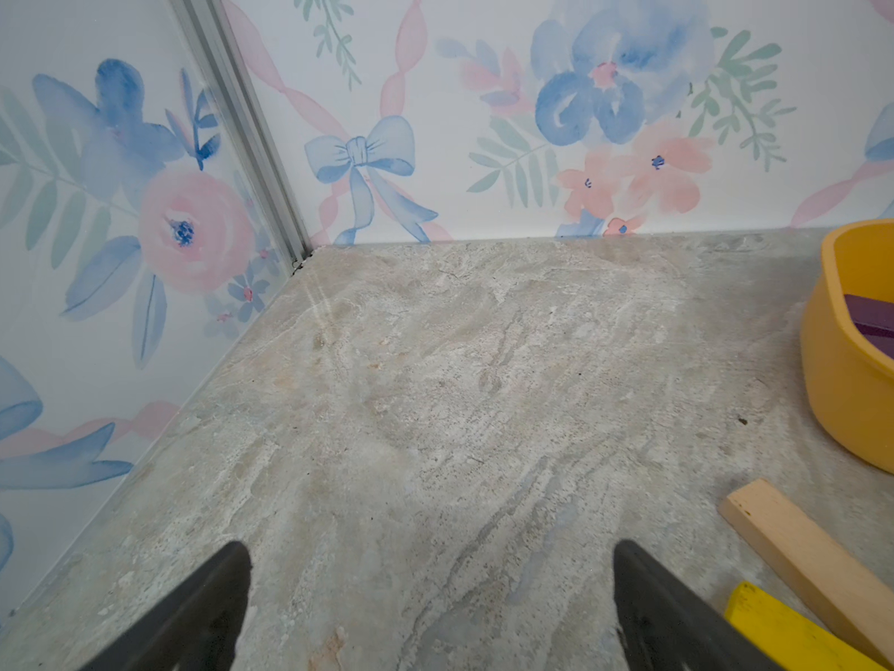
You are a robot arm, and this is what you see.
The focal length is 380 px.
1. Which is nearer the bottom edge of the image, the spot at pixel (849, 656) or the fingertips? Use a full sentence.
The spot at pixel (849, 656) is nearer the bottom of the image than the fingertips.
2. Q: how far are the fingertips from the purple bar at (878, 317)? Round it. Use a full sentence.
The gap between the jaw tips and the purple bar at (878, 317) is about 31 centimeters.
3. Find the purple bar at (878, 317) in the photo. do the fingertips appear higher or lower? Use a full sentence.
The fingertips are lower in the photo.
